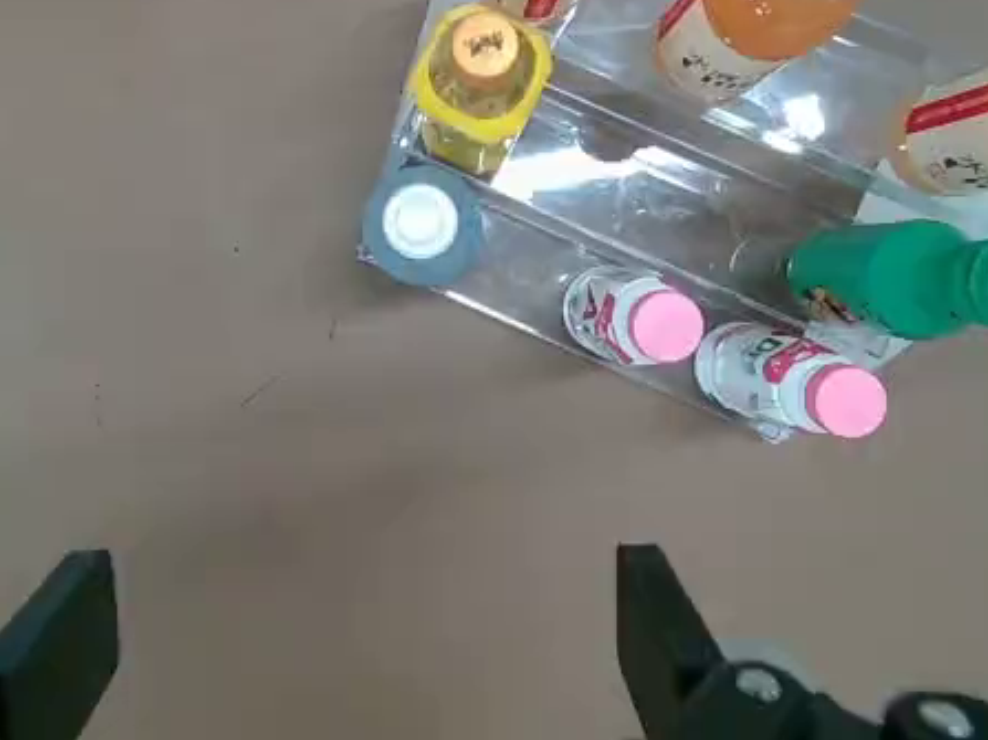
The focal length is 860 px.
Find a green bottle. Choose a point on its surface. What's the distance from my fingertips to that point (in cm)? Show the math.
Where the fingertips would meet: at (373, 553), depth ~ 15.6 cm
Green bottle: at (911, 277), depth ~ 43.7 cm
Forward = object depth - fingertip depth = 43.7 - 15.6 = 28.1 cm
Right of the fingertips ~ 26.1 cm
Down from the fingertips ~ -4.2 cm
Straight-line distance = sqrt(forward**2 + right**2 + down**2) = sqrt(28.1**2 + 26.1**2 + (-4.2)**2) = 38.6 cm
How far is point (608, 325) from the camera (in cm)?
51.7
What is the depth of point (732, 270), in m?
0.587
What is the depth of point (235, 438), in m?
0.678
